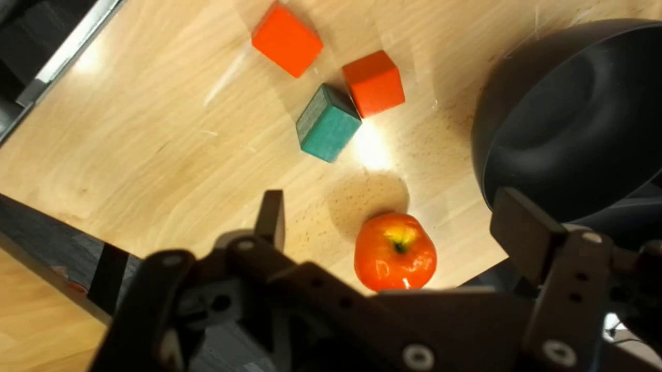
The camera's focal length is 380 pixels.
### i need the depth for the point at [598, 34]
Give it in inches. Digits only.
9.0

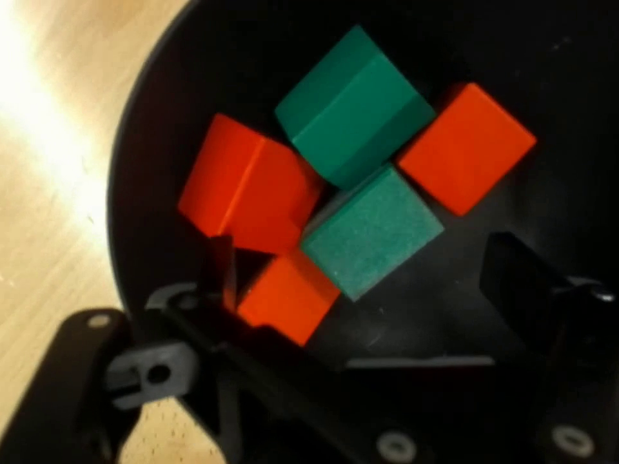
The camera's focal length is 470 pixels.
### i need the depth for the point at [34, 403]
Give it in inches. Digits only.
3.1

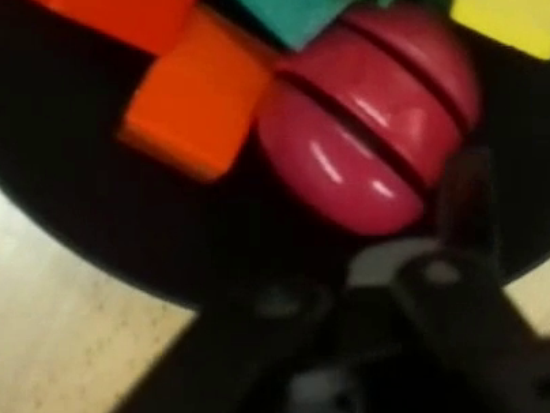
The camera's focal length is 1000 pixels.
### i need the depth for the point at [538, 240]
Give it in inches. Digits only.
8.7

